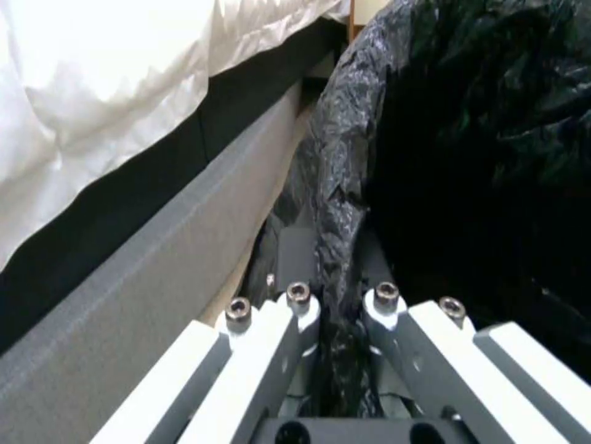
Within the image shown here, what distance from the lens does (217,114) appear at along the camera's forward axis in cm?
55.7

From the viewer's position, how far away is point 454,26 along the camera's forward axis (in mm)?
148

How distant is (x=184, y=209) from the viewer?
0.494 meters

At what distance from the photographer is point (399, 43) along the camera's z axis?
0.133 meters

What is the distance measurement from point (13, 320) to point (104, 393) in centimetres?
14.1

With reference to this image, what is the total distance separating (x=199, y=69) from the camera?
0.412 meters

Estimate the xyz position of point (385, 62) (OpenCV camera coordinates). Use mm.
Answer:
(38, -50, 127)

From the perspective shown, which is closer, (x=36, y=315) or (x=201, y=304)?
(x=36, y=315)

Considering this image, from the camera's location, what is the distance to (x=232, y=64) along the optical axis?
20.94 inches

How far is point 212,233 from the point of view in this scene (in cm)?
56.0

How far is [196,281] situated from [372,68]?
0.480 m

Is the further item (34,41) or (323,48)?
(323,48)

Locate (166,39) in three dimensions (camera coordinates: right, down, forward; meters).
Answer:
(-0.150, -0.159, 0.349)

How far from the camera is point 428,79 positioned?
157mm

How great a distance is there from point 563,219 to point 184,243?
0.463 meters

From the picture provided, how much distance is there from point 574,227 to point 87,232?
45.7cm

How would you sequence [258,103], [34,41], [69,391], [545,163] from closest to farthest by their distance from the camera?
[545,163], [34,41], [69,391], [258,103]

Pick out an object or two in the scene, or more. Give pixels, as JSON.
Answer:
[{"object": "black bag", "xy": [337, 203]}]
